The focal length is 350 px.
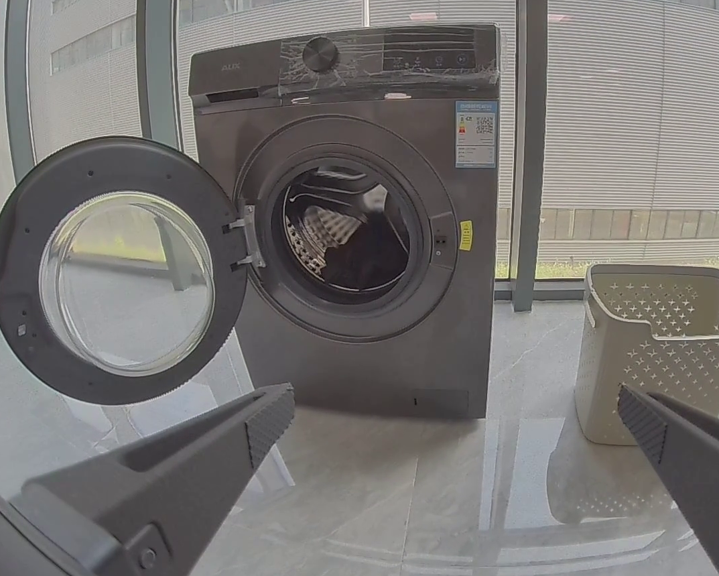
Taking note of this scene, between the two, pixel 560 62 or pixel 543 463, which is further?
pixel 560 62

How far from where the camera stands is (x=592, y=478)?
582 mm

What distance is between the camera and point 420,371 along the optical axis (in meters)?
0.745

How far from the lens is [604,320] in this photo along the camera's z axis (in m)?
0.526

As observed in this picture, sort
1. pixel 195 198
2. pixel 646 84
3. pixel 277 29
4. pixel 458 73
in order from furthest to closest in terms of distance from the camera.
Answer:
1. pixel 277 29
2. pixel 646 84
3. pixel 195 198
4. pixel 458 73

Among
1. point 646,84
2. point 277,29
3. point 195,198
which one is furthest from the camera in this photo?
point 277,29

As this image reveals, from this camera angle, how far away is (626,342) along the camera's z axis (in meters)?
0.504

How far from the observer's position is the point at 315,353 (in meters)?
0.802

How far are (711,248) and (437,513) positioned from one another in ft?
4.621

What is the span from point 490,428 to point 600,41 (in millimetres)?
1174

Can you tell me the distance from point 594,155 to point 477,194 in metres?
0.743

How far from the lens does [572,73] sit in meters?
0.806

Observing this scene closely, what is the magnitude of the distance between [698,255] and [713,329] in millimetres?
699

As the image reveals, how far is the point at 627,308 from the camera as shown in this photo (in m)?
0.682

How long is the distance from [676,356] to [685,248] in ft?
2.955

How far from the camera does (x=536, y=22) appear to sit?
0.713 m

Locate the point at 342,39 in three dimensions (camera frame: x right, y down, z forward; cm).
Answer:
(-4.6, -39.4, 47.9)

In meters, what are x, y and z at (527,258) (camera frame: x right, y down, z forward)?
(0.554, -0.085, 1.073)

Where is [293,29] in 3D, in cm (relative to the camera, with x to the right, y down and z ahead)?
(-28.9, -90.2, 105.5)

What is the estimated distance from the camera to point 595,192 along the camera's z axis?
38.55 inches

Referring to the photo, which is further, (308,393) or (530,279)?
(530,279)

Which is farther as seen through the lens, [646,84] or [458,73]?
[646,84]

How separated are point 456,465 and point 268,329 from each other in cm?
49.8
